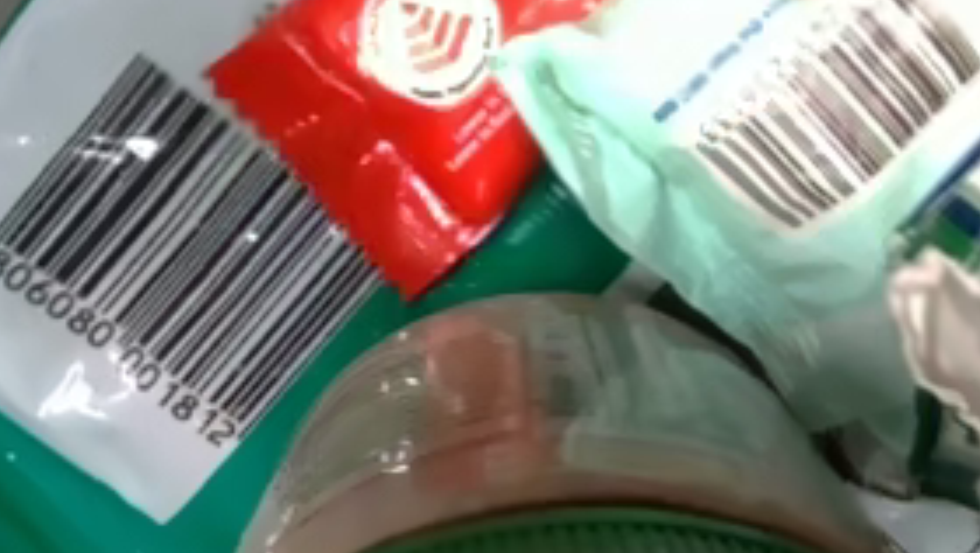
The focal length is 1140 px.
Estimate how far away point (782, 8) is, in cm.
9.9
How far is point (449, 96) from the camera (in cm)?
12.0
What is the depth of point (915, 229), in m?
0.09
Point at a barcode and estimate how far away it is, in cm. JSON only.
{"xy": [169, 225], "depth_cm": 12.9}
